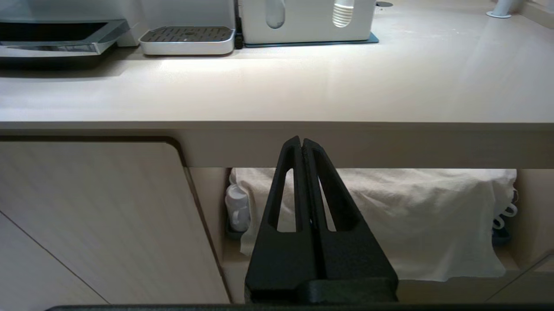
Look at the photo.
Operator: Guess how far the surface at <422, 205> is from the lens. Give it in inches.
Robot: 28.1
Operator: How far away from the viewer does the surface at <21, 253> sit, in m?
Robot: 0.709
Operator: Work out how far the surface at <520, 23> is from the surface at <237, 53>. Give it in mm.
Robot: 708
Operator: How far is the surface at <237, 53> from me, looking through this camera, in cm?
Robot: 59.0
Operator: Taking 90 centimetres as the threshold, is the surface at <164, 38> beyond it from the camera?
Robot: No.
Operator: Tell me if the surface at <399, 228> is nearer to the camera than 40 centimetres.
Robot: No.
